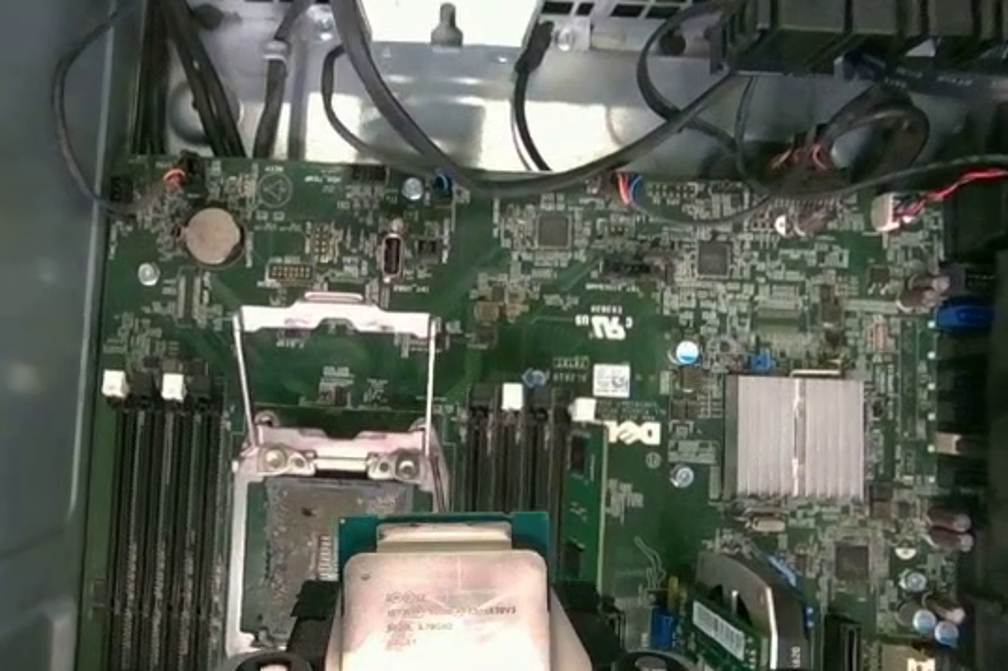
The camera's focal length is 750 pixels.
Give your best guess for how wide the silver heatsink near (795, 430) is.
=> Approximately 4.7 cm.
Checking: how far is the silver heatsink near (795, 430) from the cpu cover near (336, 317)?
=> Approximately 16.1 cm.
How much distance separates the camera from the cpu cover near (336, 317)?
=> Approximately 25.5 cm.
